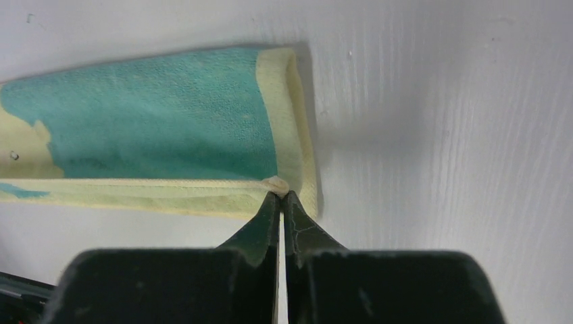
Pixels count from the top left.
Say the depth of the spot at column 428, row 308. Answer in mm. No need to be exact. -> 30 mm.
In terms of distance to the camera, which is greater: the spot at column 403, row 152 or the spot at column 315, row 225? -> The spot at column 403, row 152.
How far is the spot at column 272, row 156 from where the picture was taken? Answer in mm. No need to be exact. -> 186 mm.
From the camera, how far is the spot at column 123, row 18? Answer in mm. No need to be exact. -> 185 mm.
